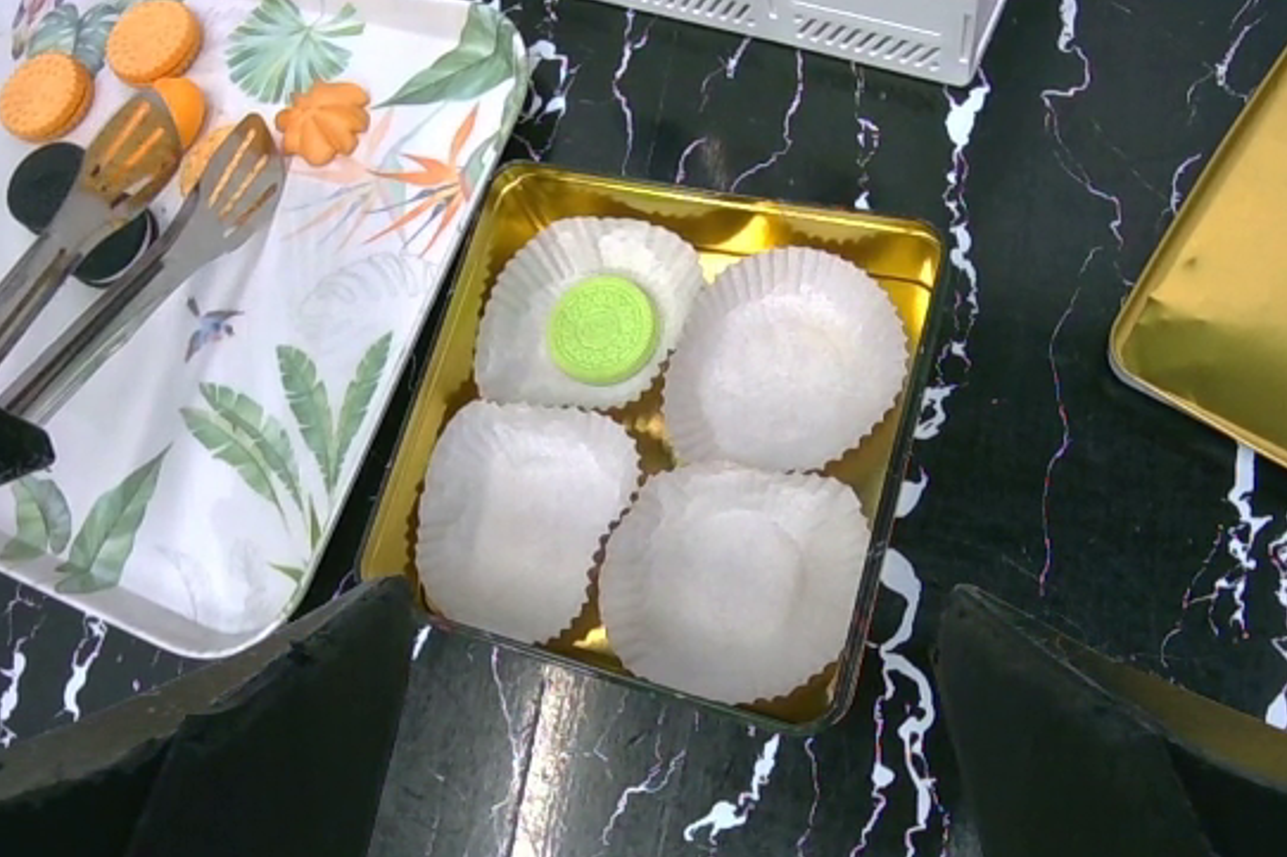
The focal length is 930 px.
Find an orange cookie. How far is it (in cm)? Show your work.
Location: (155, 39)
Edges: (119, 76), (186, 9)
Size in pixels = √((186 − 119)² + (76 − 9)²) = 95 px
Physical size ≈ 4.6 cm
Distance = focal length × physical size / size in pixels = 930 × 4.6 / 95 = 45.0 cm
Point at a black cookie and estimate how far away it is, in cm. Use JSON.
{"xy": [43, 179], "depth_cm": 44.0}
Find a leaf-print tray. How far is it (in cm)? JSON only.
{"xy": [214, 442], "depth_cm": 40.1}
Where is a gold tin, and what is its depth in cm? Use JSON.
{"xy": [1273, 312], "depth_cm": 32.0}
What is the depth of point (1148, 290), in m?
0.330
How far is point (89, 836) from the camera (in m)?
0.070
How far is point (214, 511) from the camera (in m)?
0.394
